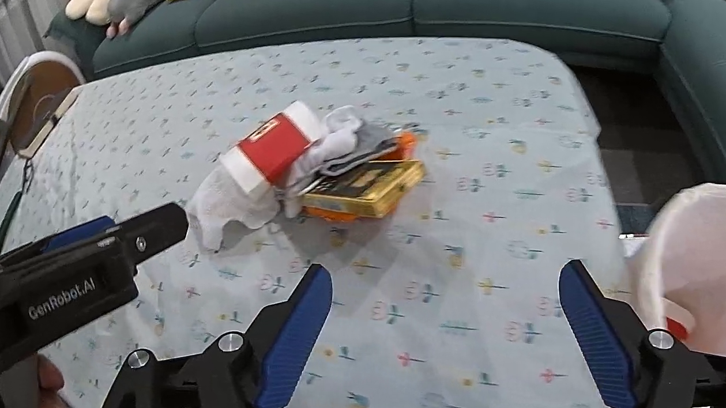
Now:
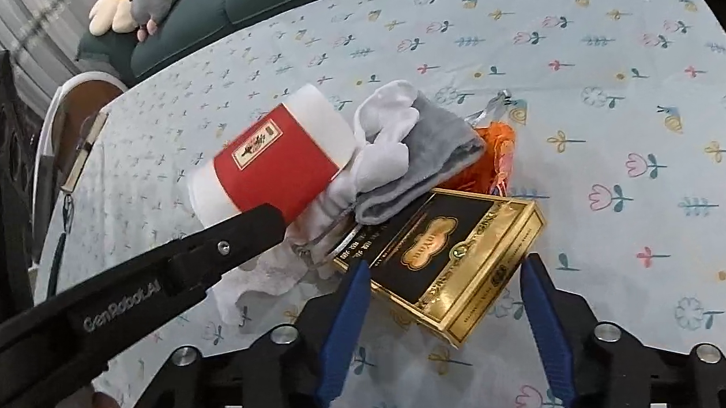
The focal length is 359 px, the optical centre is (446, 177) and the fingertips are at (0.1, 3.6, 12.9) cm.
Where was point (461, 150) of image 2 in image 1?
[385, 143]
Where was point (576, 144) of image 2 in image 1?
[454, 156]
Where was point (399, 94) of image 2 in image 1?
[349, 114]
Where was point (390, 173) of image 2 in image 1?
[344, 148]
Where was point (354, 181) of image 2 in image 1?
[323, 150]
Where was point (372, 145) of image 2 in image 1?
[333, 134]
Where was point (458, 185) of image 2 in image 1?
[381, 158]
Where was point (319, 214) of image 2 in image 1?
[296, 169]
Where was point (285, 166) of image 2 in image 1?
[280, 141]
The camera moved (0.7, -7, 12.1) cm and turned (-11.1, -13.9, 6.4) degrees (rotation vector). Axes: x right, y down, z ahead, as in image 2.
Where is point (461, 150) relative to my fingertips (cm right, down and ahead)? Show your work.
In image 1: (385, 143)
Lens distortion: small
Corrected for the turn = (385, 143) rotated by (11.1, 13.9, -6.4) degrees = (465, 74)
Parallax in y = 74 − 150 = -76 px
Pixels from centre = 74 − 177 = -103 px
Depth = (focal length × move down − pixels from centre × move ahead) ÷ parallax = (359 × (-7) − (-103) × 12.1) ÷ (-76) = (-2513 − (-1246.3)) ÷ (-76) = -1266.7 ÷ (-76) = 16.7 cm
Right of the camera = (x − centre x) × depth ÷ focal length = (461 − 446) × 16.7 ÷ 359 = 0.7 cm
Down from the camera = (y − centre y) × depth ÷ focal length = (150 − 177) × 16.7 ÷ 359 = -1.3 cm
Offset = (right, down, depth) − fingertips = (0.7, -1.3, 16.7) − (0.1, 3.6, 12.9) = (0.6, -4.9, 3.8) cm
Is that point where the fingertips would close? no
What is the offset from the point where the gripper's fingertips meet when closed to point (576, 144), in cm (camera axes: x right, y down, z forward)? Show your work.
In image 1: (454, 156)
Lens distortion: small
Corrected for the turn = (454, 156) rotated by (11.1, 13.9, -6.4) degrees = (538, 76)
Parallax in y = 76 − 144 = -68 px
Pixels from centre = 76 − 177 = -101 px
Depth = (focal length × move down − pixels from centre × move ahead) ÷ parallax = (359 × (-7) − (-101) × 12.1) ÷ (-68) = (-2513 − (-1222.1)) ÷ (-68) = -1290.9 ÷ (-68) = 19.0 cm
Right of the camera ≈ 7.2 cm
Down from the camera ≈ -1.9 cm
Offset = (right, down, depth) − fingertips = (7.2, -1.9, 19.0) − (0.1, 3.6, 12.9) = (7.1, -5.5, 6.1) cm
Is that point where the fingertips would close? no
